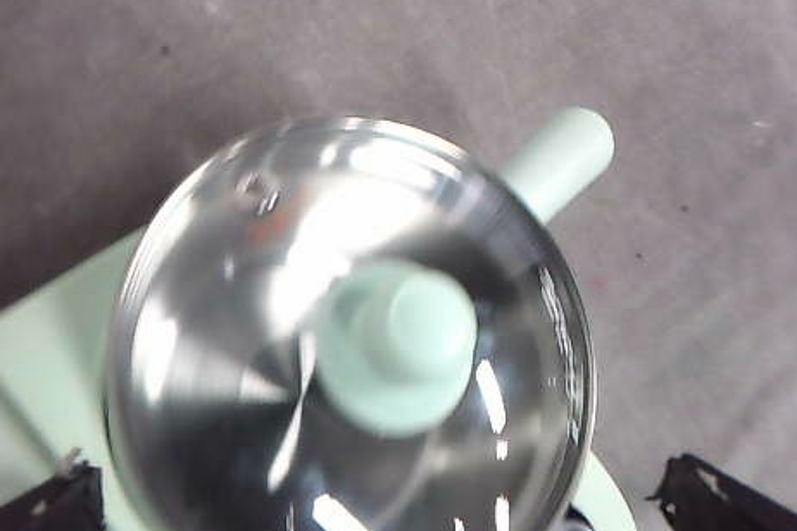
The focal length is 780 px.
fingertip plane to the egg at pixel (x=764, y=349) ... Egg not visible.
lid position in the image ... (x=354, y=392)
